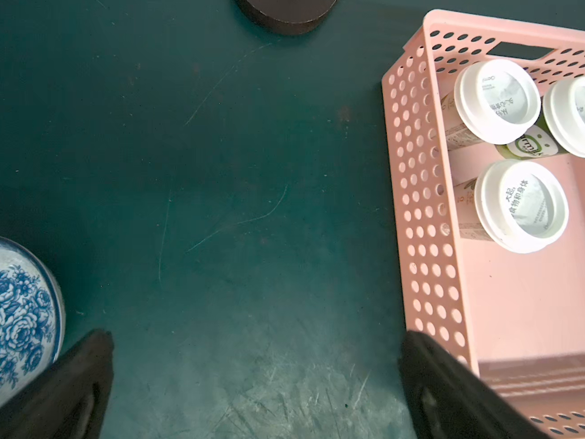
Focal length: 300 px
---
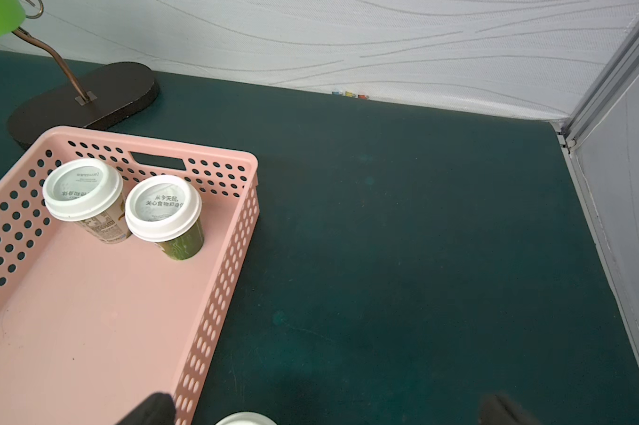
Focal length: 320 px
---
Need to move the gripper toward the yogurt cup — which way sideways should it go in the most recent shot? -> left
